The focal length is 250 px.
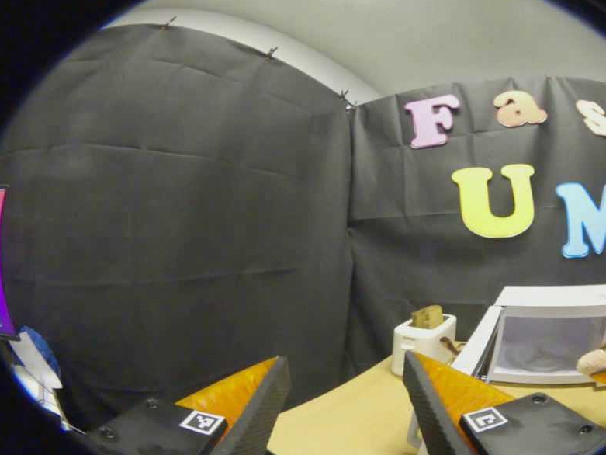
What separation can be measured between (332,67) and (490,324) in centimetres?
295.3

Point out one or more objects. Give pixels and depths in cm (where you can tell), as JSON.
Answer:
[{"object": "wooden table", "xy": [353, 429], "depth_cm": 34.1}, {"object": "white toaster", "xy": [423, 338], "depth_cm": 51.4}, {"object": "white microwave", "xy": [547, 328]}, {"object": "food", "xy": [596, 362]}]

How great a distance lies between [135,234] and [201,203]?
23.9cm

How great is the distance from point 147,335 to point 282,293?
0.505 m

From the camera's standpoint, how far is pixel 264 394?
0.092m

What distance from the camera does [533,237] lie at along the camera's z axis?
62.3 centimetres

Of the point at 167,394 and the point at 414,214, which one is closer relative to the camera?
the point at 167,394

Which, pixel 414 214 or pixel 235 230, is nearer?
pixel 235 230

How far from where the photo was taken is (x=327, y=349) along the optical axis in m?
0.951

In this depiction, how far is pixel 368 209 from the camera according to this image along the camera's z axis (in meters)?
1.131

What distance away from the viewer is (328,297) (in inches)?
39.51

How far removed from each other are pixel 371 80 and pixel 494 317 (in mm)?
3184

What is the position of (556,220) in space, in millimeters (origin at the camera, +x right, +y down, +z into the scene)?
(929, -64, 557)

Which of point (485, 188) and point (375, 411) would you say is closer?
point (375, 411)

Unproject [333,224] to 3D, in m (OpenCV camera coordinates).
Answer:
(0.133, -0.014, 1.087)

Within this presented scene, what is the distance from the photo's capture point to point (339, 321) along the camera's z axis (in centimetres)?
101.9

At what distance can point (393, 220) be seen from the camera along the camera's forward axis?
1042mm

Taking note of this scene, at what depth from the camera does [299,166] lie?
3.322ft
